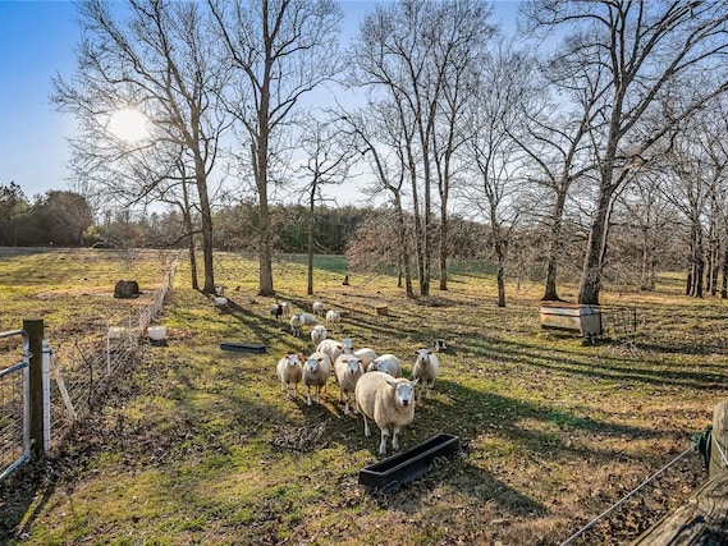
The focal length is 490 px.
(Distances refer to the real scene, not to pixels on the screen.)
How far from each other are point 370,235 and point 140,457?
27348mm

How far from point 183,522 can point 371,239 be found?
94.7 ft

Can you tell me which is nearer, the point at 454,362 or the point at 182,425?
the point at 182,425

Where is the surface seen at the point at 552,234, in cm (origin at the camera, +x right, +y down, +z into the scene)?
(779, -159, 2058)

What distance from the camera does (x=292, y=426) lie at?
27.3ft

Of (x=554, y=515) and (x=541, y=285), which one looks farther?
(x=541, y=285)

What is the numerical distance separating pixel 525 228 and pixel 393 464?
17539 mm

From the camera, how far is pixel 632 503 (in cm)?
560

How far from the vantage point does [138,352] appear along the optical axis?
518 inches

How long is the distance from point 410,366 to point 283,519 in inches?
279

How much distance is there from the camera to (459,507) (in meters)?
5.60

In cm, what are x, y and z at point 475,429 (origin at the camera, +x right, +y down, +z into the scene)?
(183, 257, 813)

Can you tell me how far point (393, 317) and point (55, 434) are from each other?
15.2m

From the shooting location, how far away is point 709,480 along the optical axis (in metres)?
2.80

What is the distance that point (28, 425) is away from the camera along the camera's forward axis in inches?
254

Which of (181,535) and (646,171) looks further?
(646,171)

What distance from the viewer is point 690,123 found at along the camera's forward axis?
43.8ft

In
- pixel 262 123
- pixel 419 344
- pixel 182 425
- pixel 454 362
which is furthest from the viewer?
pixel 262 123

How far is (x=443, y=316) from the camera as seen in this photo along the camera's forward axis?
72.0 feet

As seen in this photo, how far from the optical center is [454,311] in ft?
78.3

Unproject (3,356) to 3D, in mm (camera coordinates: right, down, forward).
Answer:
(-9009, 2079, 12122)

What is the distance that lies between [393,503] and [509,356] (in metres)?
8.89

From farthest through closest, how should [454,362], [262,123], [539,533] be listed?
[262,123]
[454,362]
[539,533]
